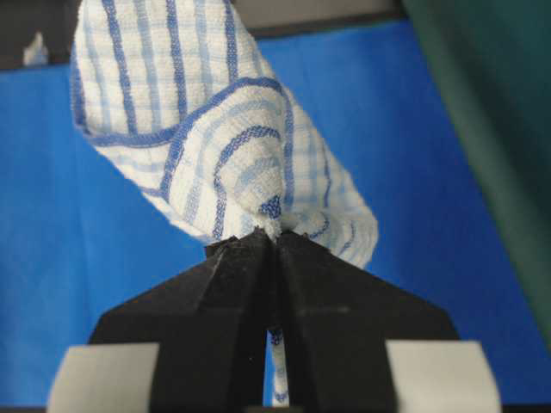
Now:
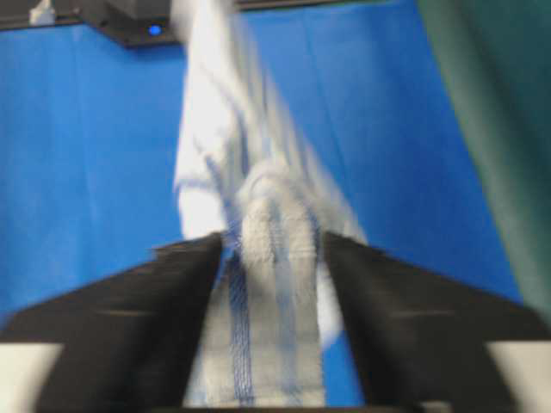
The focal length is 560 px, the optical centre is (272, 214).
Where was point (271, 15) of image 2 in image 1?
[265, 44]
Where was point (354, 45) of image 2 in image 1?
[351, 68]
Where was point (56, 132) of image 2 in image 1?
[50, 172]
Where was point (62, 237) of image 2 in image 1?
[58, 279]
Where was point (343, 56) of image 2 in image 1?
[340, 80]
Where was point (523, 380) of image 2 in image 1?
on the gripper
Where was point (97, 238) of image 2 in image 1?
[94, 279]
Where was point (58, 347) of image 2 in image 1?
on the gripper
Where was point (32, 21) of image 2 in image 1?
[25, 63]
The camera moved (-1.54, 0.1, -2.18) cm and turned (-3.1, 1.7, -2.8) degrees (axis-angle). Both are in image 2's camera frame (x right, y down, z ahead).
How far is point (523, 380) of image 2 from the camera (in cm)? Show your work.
Match in image 1: it moves with the camera, so can't triangulate
Depth ≈ 7.6 cm
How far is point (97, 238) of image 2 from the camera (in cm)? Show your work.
Match in image 1: (94, 279)
Lens distortion: small
Corrected for the turn = (94, 279) rotated by (3.1, -1.7, 2.8) degrees = (74, 240)
Parallax in x = 74 - 97 = -23 px
Pixels from centre = 74 - 272 = -198 px
Depth = (focal length * move right - pixels from centre * move ahead) / parallax = (560 * (-1.54) - (-198) * (-2.18)) / (-23) = (-862.4 - 431.64) / (-23) = -1294.04 / (-23) = 56.3 cm
